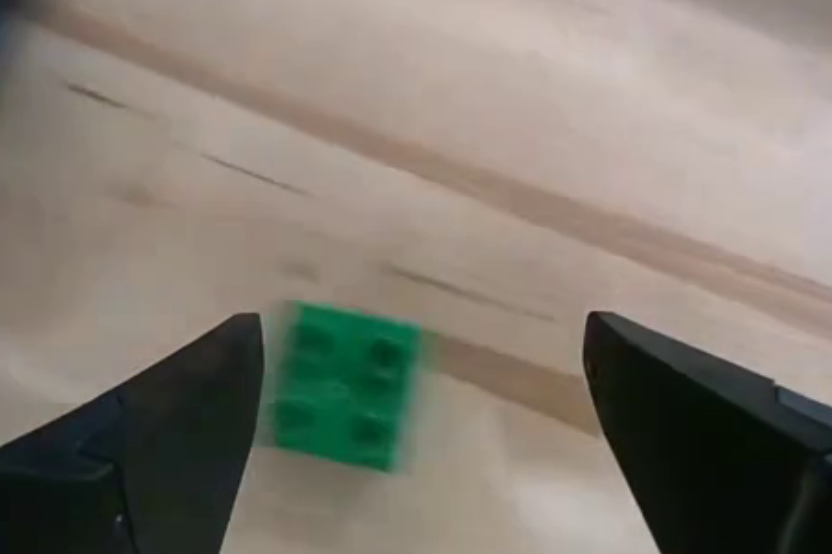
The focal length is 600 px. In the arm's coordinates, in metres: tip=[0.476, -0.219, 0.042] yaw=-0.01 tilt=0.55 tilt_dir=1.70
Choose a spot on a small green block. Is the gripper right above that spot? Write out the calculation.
Small green block: at (346, 383)
Going straight down, the gripper lands at: (429, 340)
Offset right in the picture ≈ -0.018 m
Offset up in the picture ≈ -0.010 m
Picture right, in the arm's axes = (cos(yaw), sin(yaw)) = (cos(-0.01), sin(-0.01)) = (1.000, -0.010)
Picture up, in the arm's axes = (-sin(yaw), cos(yaw)) = (0.010, 1.000)
Move = offset right · picture right + offset up · picture up = -0.018 · (1.000, -0.010) + (-0.010) · (0.010, 1.000) = (-0.018, -0.010) m
Target = tip + move = (0.476, -0.219) + (-0.018, -0.010) = (0.458, -0.229) m
Length of the move = √((-0.018)² + (-0.010)²) = 0.021 m
Lined up (within 0.02 m)? 0.021 ≥ 0.02, so no
